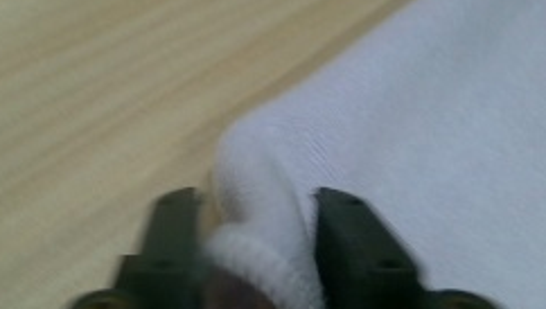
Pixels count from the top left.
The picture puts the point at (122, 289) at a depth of 7 cm.
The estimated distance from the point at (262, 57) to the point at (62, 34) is 6 cm.
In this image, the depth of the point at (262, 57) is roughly 16 cm.
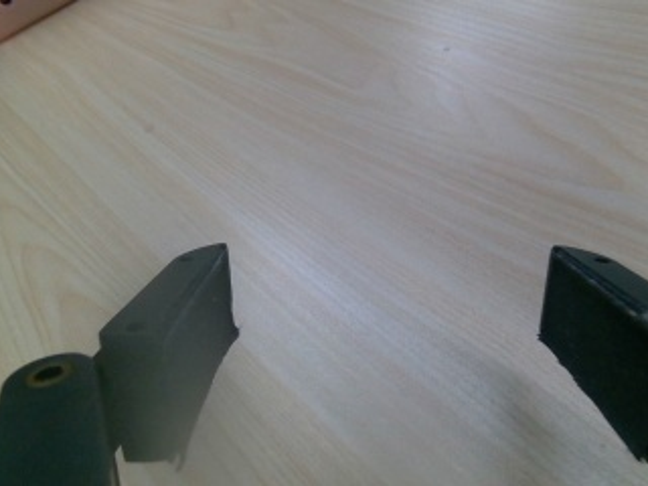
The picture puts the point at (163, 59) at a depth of 28 cm.
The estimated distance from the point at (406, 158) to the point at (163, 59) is 18 cm.
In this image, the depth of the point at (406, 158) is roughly 19 cm.
